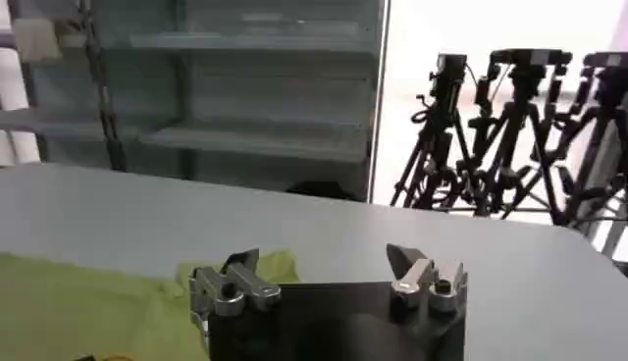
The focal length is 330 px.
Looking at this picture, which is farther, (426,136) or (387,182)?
(387,182)

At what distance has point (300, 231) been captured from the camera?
1.689 feet

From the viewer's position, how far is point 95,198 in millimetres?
606

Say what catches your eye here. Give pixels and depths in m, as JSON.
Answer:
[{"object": "shirt", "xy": [87, 305], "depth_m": 0.355}]

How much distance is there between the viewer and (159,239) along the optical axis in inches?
18.98

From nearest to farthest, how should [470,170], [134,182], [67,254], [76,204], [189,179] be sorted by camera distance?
[67,254]
[76,204]
[134,182]
[470,170]
[189,179]

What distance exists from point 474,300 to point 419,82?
121.6 cm

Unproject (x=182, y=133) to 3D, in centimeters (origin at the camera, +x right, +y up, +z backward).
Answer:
(-56.0, 21.7, -133.4)

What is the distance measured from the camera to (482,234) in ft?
1.69

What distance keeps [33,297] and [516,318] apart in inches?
21.30

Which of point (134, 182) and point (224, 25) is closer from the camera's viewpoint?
point (134, 182)

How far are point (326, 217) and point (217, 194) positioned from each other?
0.748 feet

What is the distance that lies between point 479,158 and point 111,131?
4.401 ft

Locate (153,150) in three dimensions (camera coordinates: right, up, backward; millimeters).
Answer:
(-715, 157, -1406)

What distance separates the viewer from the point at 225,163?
160.3 cm

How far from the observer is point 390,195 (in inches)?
62.13

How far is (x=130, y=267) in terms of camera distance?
421mm

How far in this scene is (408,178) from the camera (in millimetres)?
1458
